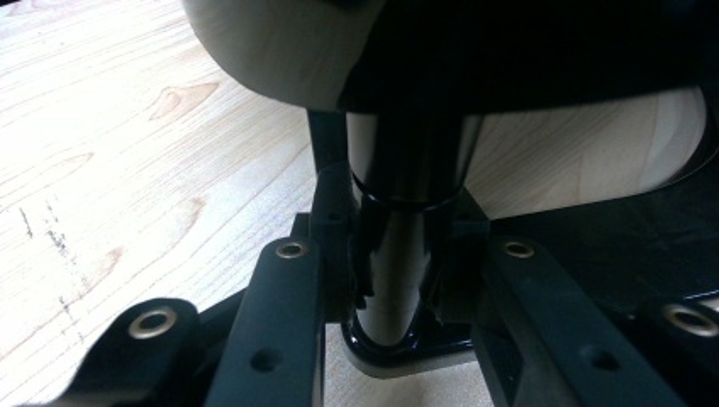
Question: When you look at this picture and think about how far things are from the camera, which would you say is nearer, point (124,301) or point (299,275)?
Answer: Point (299,275)

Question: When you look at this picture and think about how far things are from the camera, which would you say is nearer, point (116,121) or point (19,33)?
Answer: Point (116,121)

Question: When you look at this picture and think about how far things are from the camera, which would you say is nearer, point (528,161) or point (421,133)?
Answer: Point (421,133)

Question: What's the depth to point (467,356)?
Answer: 0.095 metres

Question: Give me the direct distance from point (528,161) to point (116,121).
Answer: 0.192 metres

